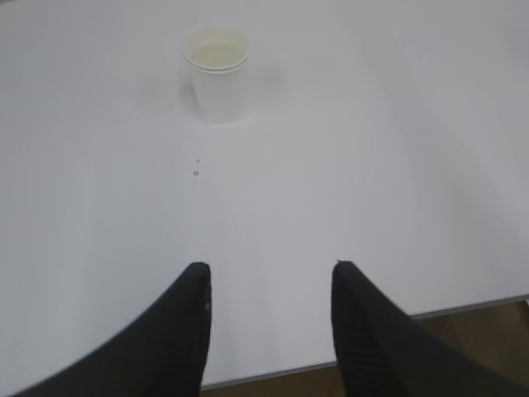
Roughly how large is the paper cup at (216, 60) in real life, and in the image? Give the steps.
Physical size ≈ 10.4 cm
Edge pixels: (216, 28), (216, 121)
Size in the image = 121 - 28 = 93 px
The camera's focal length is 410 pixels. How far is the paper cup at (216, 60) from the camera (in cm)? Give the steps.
Distance = focal length × physical size / size in the image = 410 × 10.4 / 93 = 45.8 cm
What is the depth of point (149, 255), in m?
0.388
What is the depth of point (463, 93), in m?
0.520
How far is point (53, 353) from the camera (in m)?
0.336
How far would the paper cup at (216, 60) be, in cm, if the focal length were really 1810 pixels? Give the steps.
Distance = focal length × physical size / size in the image = 1810 × 10.4 / 93 = 202.4 cm
